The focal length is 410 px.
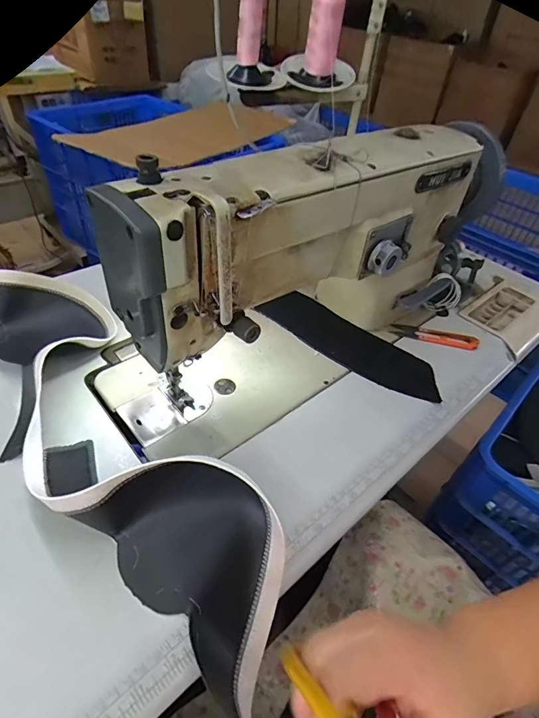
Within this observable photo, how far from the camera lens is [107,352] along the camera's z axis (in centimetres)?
48.7

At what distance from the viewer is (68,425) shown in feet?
1.37

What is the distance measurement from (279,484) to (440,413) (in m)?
0.22

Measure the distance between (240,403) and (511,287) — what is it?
0.51 metres

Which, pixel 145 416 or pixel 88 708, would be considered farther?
pixel 145 416

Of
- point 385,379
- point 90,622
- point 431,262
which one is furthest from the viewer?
point 431,262

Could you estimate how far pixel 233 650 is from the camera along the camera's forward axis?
0.956ft

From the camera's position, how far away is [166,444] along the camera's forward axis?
40.3 cm

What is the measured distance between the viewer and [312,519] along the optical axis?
1.213 ft

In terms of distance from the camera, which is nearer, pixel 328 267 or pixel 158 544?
pixel 158 544

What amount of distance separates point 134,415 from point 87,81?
6.859ft

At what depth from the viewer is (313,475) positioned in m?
0.40

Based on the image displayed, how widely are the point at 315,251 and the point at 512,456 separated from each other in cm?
61.4

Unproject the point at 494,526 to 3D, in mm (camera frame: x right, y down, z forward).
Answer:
(354, 264, 639)

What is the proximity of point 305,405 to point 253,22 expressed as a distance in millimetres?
549

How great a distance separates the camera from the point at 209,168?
323 millimetres

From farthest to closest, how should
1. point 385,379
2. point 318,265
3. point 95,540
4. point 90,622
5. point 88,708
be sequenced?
point 385,379 → point 318,265 → point 95,540 → point 90,622 → point 88,708

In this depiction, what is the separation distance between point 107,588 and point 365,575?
0.29m

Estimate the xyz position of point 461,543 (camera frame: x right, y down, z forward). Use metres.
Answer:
(0.341, 0.328, 0.719)

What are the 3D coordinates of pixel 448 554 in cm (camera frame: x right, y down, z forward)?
(22.7, 24.9, 51.5)

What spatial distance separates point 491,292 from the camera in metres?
0.67

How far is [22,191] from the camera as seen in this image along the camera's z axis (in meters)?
1.67
